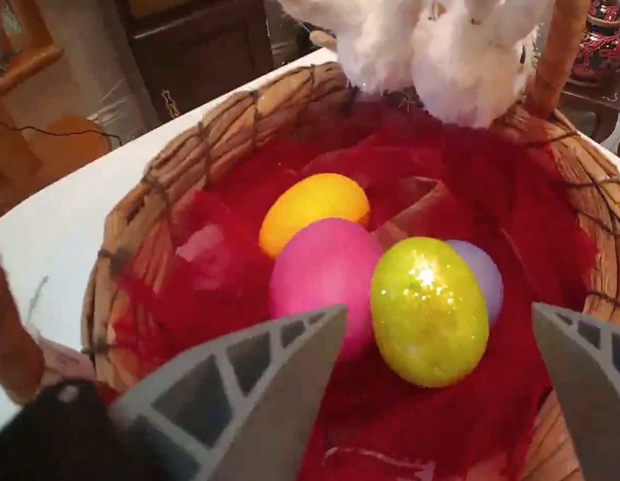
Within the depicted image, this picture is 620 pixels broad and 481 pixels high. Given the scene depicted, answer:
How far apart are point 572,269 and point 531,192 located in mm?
49

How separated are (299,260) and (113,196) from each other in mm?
272

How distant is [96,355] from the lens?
185 millimetres

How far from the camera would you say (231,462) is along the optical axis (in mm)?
77

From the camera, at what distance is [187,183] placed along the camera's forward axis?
23.4 cm

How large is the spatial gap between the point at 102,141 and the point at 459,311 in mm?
1295

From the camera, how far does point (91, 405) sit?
7.9 cm

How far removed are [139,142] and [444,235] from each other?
0.946 feet

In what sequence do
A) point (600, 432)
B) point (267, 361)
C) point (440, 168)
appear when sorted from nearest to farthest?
point (600, 432) → point (267, 361) → point (440, 168)

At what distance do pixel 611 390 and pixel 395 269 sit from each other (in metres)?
0.078

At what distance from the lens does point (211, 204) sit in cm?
24.0

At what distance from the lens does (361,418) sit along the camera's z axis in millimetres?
171

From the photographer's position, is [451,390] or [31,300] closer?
[451,390]

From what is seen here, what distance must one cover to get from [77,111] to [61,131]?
0.089 metres

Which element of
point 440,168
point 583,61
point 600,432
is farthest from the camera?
point 583,61

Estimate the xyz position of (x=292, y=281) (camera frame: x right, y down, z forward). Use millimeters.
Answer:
(-6, 13, 165)

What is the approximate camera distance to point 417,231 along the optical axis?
0.233 metres

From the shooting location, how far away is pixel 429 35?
0.686ft

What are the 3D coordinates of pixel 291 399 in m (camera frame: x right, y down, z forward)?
(-0.004, 0.028, 0.094)

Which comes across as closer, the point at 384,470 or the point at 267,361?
the point at 267,361

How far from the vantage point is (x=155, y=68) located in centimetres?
106.8

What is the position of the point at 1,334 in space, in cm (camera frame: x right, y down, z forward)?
(-6.2, 1.9, 10.6)

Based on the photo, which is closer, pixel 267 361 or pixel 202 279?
pixel 267 361
